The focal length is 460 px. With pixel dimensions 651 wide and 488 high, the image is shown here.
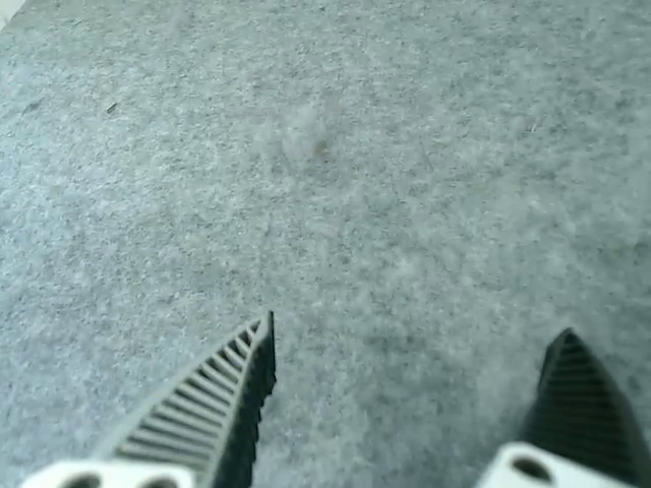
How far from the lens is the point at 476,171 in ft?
0.700

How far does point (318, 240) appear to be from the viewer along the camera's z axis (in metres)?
0.212

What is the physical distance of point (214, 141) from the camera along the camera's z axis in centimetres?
26.4

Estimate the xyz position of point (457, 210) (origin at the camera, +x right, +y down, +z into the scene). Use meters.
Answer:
(0.059, -0.015, 0.204)

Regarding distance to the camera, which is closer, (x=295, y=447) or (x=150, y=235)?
(x=295, y=447)

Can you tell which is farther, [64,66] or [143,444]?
[64,66]

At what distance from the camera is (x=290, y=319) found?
0.195m

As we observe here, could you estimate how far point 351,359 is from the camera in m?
0.180

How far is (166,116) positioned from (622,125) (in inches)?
9.71

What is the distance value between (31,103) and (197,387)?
0.326 m

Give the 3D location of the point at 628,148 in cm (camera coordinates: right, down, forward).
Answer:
(13.4, -4.2, 20.2)

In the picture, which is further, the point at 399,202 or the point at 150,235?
the point at 150,235

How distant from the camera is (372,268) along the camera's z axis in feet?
0.651

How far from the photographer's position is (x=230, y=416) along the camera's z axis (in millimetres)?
88

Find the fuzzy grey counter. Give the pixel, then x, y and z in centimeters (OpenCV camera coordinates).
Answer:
[326, 153], at (0.1, -4.8, 24.0)

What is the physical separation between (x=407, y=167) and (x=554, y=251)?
7.6cm

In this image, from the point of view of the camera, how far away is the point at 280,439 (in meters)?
0.171

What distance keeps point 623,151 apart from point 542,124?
36 mm
